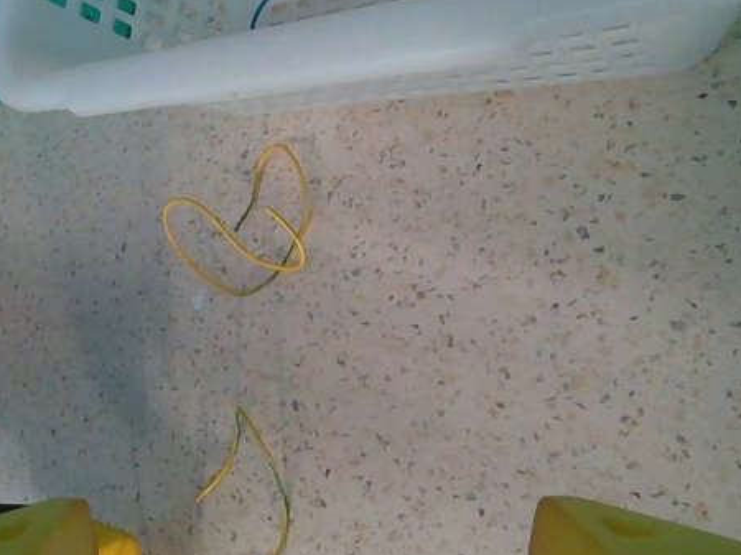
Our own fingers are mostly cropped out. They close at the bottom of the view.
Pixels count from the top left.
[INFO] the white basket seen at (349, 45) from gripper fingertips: 10.0 centimeters.
